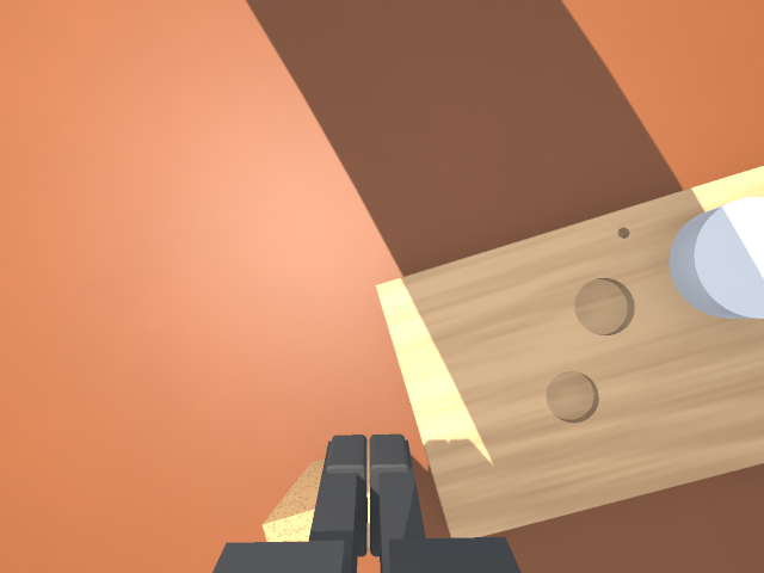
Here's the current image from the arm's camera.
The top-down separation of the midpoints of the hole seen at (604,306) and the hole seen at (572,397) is 3.8 cm.
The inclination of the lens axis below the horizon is 83 deg.
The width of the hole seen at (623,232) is 0.4 cm.
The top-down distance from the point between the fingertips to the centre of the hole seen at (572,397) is 7.2 cm.
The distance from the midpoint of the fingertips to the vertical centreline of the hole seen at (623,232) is 11.7 cm.
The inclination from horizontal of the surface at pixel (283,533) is 0 deg.
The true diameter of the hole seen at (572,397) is 2.0 cm.
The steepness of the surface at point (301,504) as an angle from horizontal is 90 deg.
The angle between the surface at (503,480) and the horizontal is 0 deg.
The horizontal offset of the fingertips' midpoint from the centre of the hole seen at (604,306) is 9.5 cm.
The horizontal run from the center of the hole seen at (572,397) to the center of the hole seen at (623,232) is 6.9 cm.
